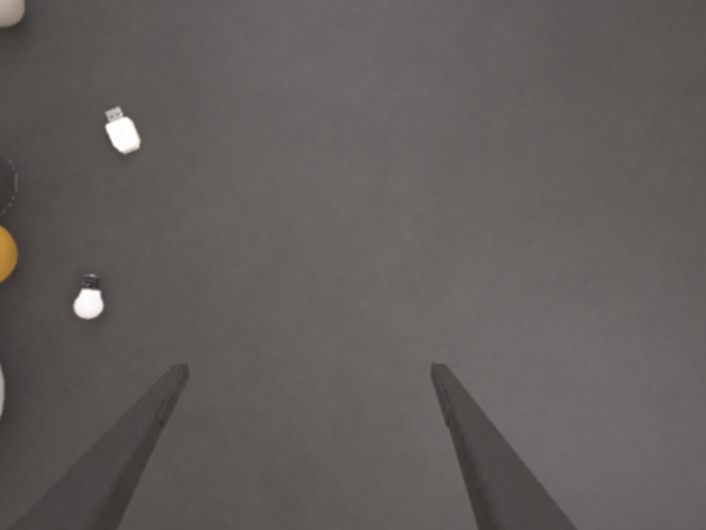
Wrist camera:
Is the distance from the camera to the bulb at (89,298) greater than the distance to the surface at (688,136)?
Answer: no
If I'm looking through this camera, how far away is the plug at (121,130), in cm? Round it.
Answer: approximately 33 centimeters
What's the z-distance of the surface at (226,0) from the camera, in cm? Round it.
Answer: approximately 36 centimeters
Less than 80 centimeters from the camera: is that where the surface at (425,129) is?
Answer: yes
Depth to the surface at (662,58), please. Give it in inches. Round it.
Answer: approximately 15 inches
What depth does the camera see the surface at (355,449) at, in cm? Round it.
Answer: approximately 34 centimeters
